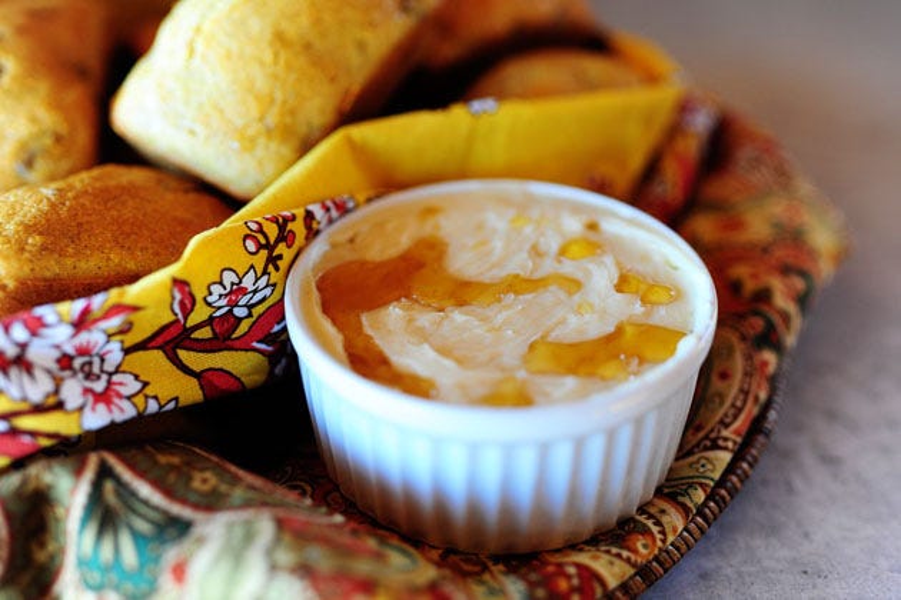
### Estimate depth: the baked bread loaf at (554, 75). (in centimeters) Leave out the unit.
41.3

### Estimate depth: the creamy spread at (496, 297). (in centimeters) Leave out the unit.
32.4

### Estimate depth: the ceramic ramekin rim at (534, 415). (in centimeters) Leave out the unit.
28.7

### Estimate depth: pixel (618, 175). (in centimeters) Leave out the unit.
41.0

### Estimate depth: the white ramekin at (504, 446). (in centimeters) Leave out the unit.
29.2

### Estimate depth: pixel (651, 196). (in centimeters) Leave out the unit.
42.0

